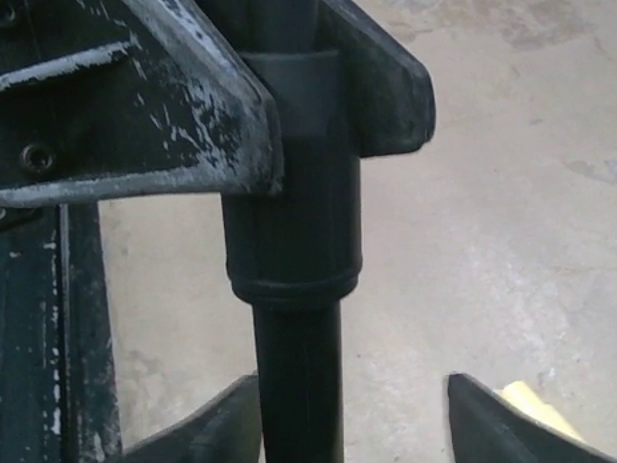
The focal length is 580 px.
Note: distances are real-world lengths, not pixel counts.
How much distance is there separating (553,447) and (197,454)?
0.055m

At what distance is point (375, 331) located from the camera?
0.381 meters

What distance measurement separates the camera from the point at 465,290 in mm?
382

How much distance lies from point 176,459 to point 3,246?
0.498 m

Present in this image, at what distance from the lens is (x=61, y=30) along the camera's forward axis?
0.369ft

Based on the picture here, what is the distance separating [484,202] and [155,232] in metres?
0.267

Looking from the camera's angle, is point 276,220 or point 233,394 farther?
point 233,394

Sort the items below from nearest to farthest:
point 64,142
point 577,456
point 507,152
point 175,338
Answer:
point 577,456
point 64,142
point 175,338
point 507,152

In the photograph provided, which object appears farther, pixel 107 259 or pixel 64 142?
pixel 107 259

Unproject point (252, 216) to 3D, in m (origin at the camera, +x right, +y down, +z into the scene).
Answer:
(-0.009, -0.002, 0.093)

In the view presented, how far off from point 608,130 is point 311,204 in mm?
425

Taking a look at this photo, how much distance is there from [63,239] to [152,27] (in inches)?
18.51

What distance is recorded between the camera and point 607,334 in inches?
13.20

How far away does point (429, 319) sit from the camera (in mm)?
375

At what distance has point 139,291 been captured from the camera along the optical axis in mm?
457

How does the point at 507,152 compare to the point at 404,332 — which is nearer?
the point at 404,332

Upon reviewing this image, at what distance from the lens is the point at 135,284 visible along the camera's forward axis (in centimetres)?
46.2

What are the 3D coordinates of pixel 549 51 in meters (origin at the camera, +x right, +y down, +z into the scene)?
(0.221, -0.165, 0.513)

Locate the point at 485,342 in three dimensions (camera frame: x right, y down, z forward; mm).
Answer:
(112, 70, 355)

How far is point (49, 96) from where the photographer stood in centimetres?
12.2

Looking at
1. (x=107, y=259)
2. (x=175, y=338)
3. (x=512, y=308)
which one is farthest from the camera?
(x=107, y=259)

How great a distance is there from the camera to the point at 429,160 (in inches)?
18.32
